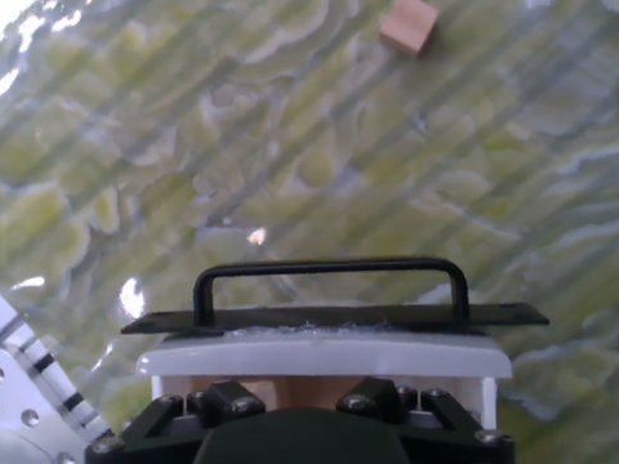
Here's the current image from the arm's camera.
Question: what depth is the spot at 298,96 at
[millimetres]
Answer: Approximately 436 millimetres.

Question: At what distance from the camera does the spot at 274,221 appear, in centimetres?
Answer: Roughly 44.8 centimetres.

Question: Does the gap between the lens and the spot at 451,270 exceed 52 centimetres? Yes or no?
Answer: No

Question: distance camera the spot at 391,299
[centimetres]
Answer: I'd estimate 44.3 centimetres.

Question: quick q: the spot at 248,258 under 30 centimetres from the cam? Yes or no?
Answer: No

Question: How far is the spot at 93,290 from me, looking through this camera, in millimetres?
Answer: Depth: 473 millimetres.

